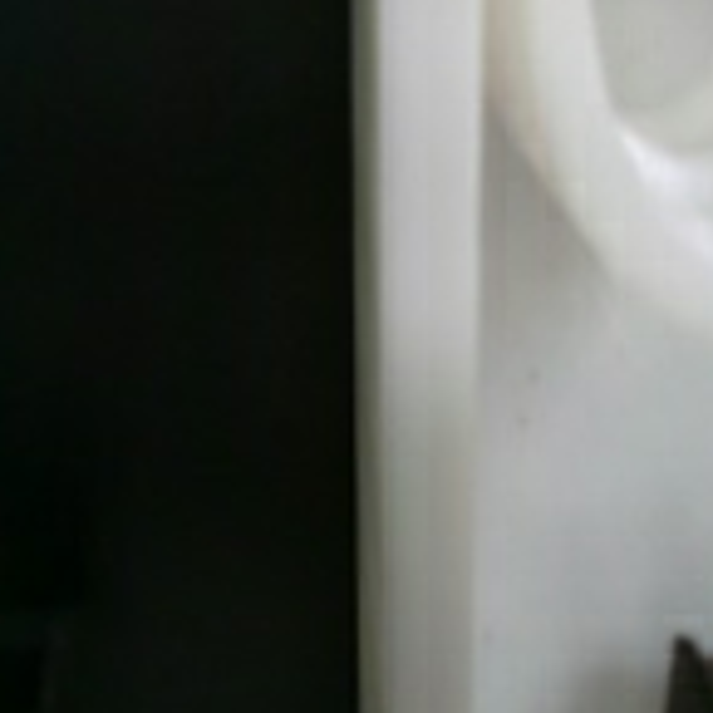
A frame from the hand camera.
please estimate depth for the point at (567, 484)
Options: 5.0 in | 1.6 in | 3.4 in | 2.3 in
3.4 in
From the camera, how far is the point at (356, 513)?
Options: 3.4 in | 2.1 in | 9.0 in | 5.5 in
3.4 in
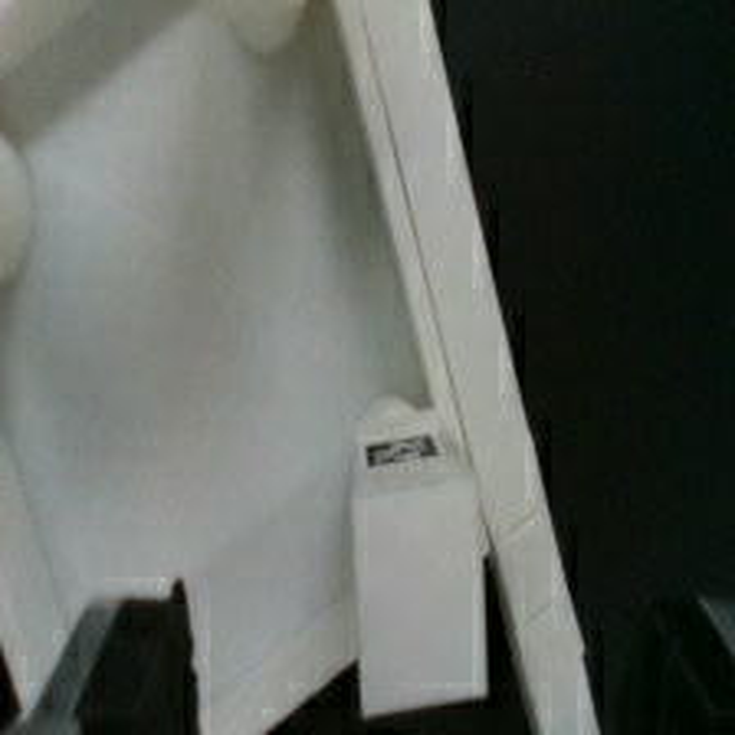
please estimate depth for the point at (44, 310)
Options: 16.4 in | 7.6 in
7.6 in
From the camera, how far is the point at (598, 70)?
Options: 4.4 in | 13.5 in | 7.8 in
7.8 in
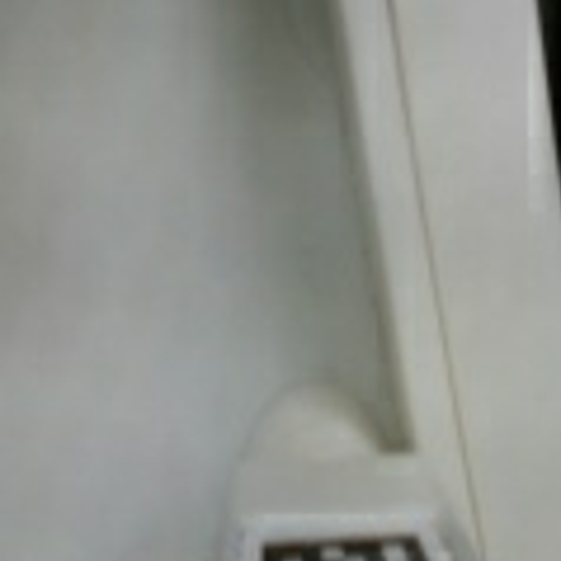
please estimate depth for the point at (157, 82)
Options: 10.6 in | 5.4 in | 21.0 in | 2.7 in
5.4 in
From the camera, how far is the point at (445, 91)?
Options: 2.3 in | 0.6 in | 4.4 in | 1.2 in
4.4 in
